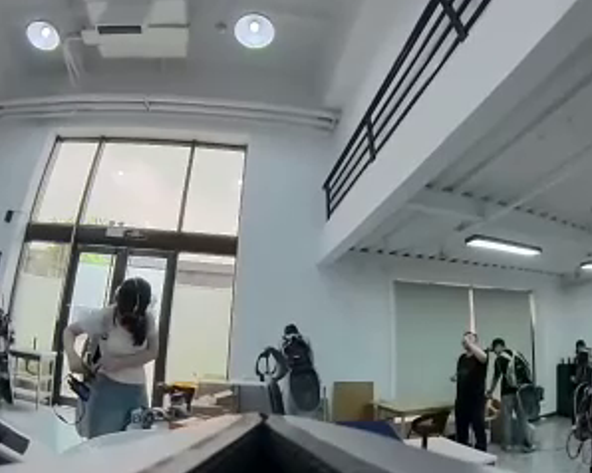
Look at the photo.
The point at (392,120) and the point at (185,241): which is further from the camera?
the point at (185,241)

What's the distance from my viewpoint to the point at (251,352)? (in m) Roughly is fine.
3.6 metres

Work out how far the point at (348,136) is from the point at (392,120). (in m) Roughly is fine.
1.3 metres

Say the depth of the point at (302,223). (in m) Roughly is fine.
4.3 metres

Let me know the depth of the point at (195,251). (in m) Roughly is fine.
4.1 metres

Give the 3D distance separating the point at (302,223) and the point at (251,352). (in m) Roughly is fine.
1.9 metres

